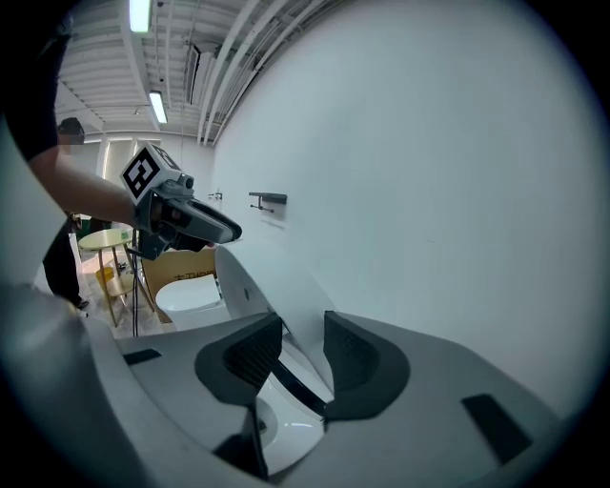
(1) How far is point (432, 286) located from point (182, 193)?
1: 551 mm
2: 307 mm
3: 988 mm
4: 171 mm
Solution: 1
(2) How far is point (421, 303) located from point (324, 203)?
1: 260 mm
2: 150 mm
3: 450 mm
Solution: 3
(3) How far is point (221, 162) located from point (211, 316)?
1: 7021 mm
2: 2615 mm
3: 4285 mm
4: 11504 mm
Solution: 2
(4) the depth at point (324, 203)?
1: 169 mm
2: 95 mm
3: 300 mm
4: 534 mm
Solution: 4
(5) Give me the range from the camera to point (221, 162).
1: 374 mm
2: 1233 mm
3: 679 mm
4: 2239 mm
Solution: 4
